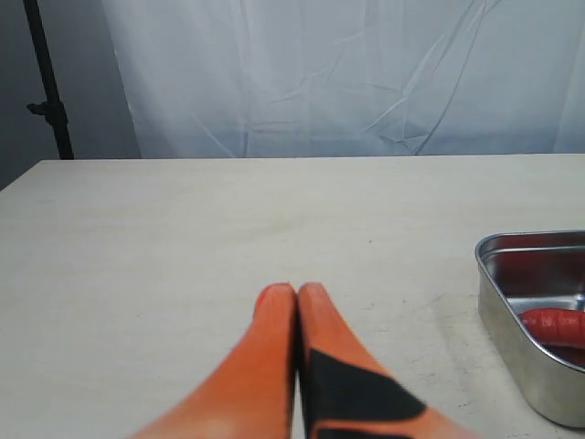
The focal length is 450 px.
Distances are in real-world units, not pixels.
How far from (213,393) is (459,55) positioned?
2.325 ft

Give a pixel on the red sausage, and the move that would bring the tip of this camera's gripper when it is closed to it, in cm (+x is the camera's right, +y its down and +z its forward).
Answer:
(552,325), offset (19.7, 6.4, 22.7)

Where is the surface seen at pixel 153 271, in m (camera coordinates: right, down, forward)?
(-0.141, 0.073, 0.460)

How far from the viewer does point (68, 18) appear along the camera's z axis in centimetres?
70.3

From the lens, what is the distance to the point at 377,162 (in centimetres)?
67.8

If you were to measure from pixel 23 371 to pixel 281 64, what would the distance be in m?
0.527

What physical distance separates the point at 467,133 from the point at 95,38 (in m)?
0.612

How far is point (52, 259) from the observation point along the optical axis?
484 millimetres

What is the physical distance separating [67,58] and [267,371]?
79.4 cm

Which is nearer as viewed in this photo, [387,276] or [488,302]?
[488,302]

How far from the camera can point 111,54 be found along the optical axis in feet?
2.373

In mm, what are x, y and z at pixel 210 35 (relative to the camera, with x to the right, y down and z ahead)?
(-124, -251, 693)

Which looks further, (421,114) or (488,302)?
(421,114)

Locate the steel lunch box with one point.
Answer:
(513, 315)

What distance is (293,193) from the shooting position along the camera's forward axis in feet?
1.963

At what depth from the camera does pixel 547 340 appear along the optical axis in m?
0.347

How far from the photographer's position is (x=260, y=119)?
75.0cm

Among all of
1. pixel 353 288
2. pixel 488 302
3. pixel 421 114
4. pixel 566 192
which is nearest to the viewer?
pixel 488 302

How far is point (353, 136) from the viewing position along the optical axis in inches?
29.58
